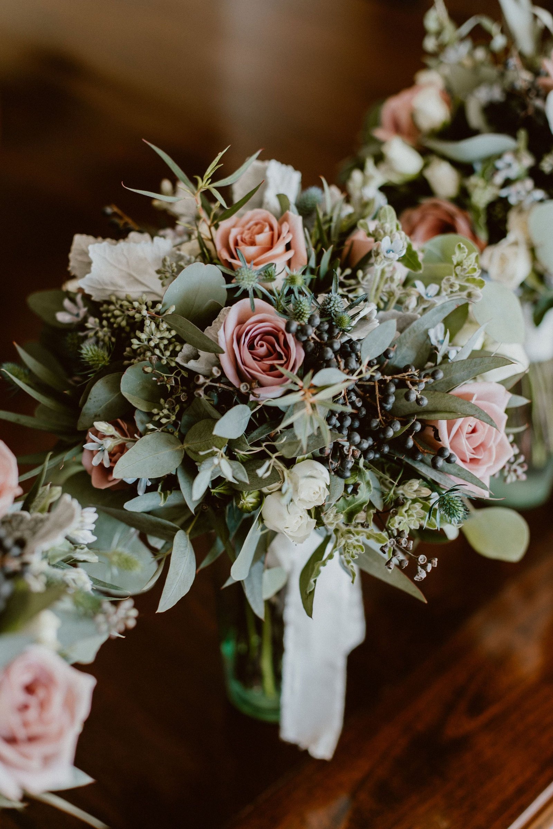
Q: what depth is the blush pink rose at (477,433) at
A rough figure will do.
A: 48 centimetres
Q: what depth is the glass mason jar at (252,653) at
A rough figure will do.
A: 63 centimetres
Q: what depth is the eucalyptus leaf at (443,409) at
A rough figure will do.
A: 47 centimetres
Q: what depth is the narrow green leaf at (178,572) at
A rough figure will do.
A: 48 centimetres
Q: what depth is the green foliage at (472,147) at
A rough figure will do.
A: 67 centimetres
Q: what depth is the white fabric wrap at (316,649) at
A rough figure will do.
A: 61 centimetres
